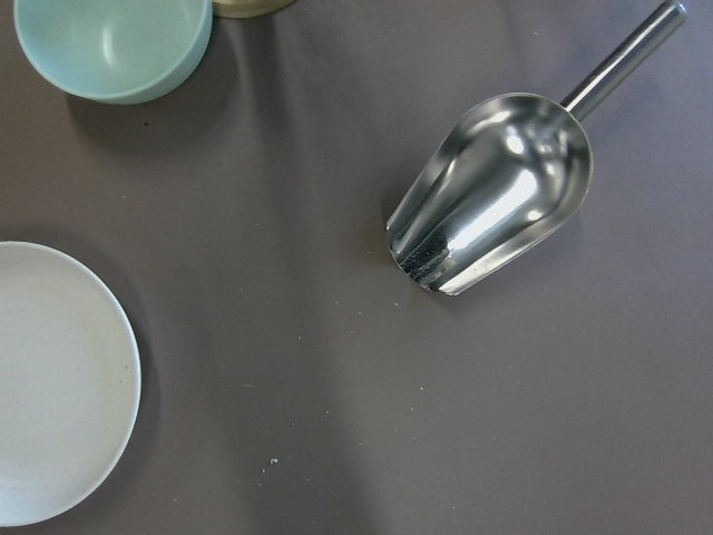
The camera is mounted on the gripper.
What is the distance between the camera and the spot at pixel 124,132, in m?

Approx. 0.40 meters

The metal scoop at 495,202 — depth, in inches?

Approx. 14 inches

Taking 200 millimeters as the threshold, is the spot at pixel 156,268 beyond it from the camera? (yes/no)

Yes

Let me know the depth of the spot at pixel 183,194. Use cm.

Approx. 39 centimeters

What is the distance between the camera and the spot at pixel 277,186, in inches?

Approx. 15 inches

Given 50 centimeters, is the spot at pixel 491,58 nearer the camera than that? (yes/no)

Yes

